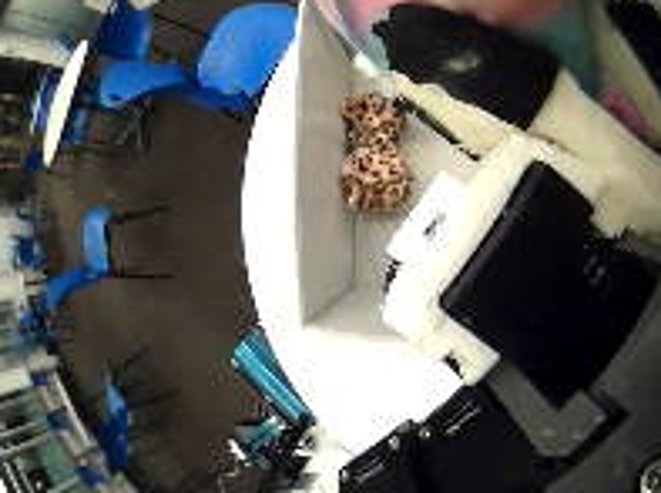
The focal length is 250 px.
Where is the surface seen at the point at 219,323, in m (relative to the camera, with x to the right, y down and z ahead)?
(-0.759, 0.528, 1.614)

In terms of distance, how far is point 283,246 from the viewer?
0.389 m

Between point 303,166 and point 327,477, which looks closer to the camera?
point 303,166

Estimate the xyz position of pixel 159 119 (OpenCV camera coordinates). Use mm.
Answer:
(-1508, -1117, 1817)

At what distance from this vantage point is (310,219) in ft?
0.704

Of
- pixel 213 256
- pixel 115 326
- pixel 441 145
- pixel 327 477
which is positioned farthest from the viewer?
pixel 115 326

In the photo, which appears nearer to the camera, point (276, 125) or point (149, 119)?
point (276, 125)

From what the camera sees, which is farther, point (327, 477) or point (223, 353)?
point (223, 353)

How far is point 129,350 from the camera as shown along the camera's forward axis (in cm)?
210.0

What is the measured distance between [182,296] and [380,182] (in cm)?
192.7

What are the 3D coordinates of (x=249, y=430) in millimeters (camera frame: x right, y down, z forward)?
(-230, 519, 596)

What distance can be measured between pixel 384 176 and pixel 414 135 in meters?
0.098

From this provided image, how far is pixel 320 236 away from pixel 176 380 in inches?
94.71

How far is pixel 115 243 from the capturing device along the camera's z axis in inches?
81.28

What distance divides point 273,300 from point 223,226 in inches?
52.26

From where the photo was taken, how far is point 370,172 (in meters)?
0.254

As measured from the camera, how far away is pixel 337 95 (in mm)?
266

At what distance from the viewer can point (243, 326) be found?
1.548 meters

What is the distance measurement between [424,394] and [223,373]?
175.1 cm

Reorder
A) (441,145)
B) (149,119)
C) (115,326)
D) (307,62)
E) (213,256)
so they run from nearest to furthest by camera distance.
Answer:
(307,62) < (441,145) < (213,256) < (149,119) < (115,326)

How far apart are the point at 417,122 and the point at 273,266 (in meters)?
0.298

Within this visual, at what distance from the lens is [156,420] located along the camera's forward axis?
2.031 meters

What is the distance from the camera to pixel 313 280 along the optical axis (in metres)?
0.221
